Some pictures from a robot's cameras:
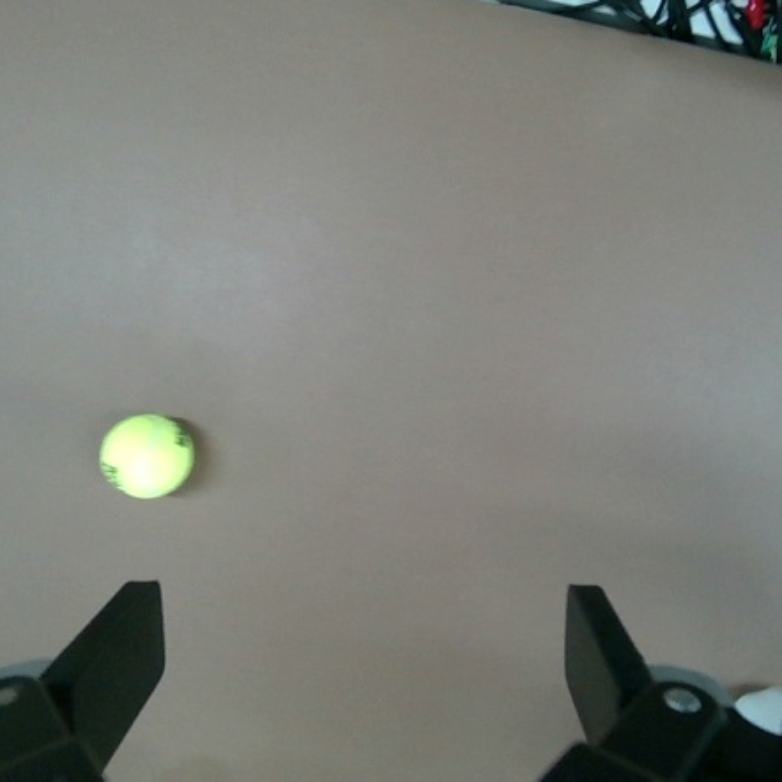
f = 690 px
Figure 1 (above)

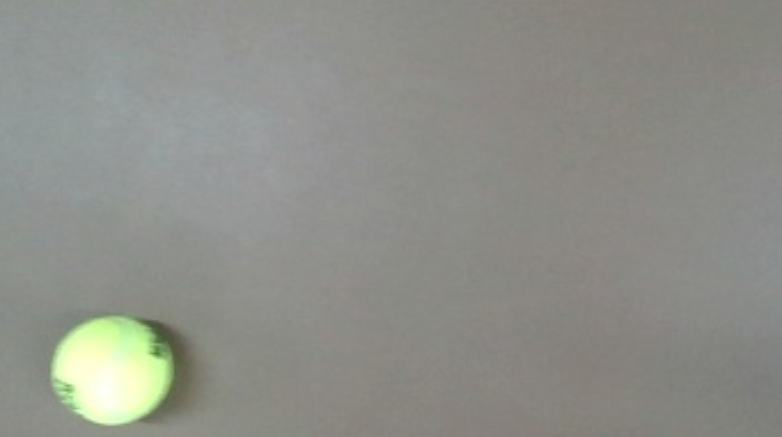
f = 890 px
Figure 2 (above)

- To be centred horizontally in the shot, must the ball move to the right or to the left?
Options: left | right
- right
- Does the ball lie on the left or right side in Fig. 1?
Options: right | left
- left
